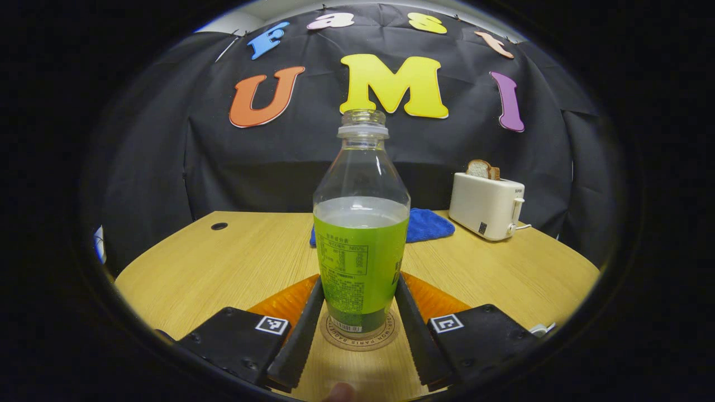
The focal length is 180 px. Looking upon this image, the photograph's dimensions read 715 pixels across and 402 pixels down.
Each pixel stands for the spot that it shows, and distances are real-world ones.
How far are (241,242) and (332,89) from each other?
21.23 inches

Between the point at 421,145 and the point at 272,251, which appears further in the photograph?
the point at 421,145

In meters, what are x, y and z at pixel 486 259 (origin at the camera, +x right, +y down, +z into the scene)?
(0.241, 0.115, 0.257)

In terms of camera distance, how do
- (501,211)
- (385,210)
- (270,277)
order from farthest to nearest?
(501,211) → (270,277) → (385,210)

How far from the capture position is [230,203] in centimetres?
53.7

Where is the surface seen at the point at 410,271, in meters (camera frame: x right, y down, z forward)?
(0.081, 0.115, 0.247)

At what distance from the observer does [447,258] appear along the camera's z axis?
27.8 centimetres

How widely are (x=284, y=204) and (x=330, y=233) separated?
0.494 m

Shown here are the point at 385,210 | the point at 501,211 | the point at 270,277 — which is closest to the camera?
the point at 385,210

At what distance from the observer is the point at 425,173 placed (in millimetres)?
489

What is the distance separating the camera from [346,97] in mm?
442

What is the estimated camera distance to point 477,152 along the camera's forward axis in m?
0.474

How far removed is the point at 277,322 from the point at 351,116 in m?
0.134

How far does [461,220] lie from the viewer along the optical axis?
1.358 feet

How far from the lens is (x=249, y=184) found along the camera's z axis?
512mm

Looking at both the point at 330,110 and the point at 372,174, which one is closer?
the point at 372,174

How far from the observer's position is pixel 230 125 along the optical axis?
459 millimetres

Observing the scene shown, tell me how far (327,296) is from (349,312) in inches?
0.85

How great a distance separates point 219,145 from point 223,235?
0.402 metres

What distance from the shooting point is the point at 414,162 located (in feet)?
1.563

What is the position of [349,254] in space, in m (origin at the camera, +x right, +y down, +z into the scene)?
(-0.004, 0.030, 0.091)

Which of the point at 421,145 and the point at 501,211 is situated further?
the point at 421,145

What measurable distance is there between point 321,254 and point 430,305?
78 millimetres
